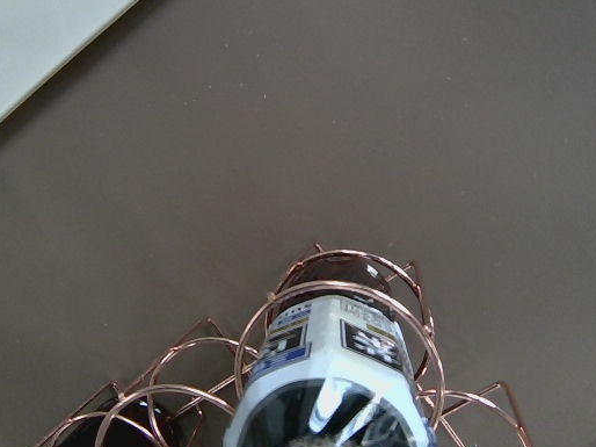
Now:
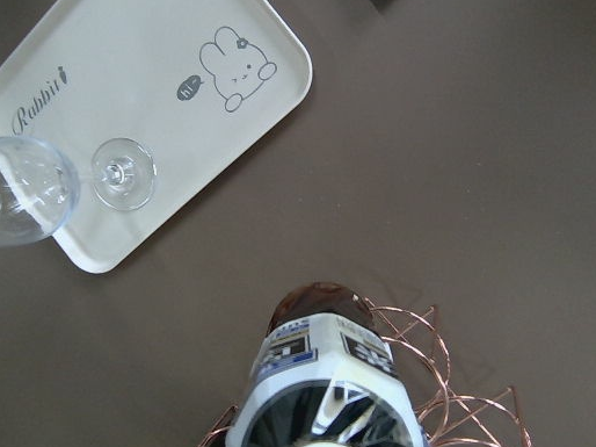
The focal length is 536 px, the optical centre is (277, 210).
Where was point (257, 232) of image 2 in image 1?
[147, 134]
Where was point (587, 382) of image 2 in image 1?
[588, 347]
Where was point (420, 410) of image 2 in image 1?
hidden
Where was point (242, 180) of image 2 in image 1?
[126, 55]
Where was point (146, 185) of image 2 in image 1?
out of view
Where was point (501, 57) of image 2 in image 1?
out of view
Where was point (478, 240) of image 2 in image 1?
[456, 150]
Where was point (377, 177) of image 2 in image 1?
[321, 54]
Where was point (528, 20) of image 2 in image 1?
out of view
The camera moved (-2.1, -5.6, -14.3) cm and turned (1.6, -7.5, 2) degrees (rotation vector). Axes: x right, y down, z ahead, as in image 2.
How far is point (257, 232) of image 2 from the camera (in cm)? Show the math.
Match in image 1: (147, 134)
Lens distortion: small
Without the rotation = (147, 134) rotated by (-1.6, 7.5, -2) degrees = (217, 154)
Disparity in y = 154 - 232 = -78 px
Pixels from centre = 154 - 210 = -56 px
Depth = (focal length * move down - pixels from centre * move ahead) / disparity = (536 * (-5.6) - (-56) * (-14.3)) / (-78) = (-3001.6 - 800.8) / (-78) = -3802.4 / (-78) = 48.7 cm
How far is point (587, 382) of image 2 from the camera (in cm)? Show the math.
Match in image 1: (588, 347)
Lens distortion: small
Without the rotation = (588, 347) rotated by (-1.6, 7.5, -2) degrees = (699, 363)
Disparity in x = 699 - 587 = 112 px
Pixels from centre = 699 - 277 = 422 px
Depth = (focal length * move right - pixels from centre * move ahead) / disparity = (536 * (-2.1) - 422 * (-14.3)) / 112 = (-1125.6 - (-6034.6)) / 112 = 4909 / 112 = 43.8 cm
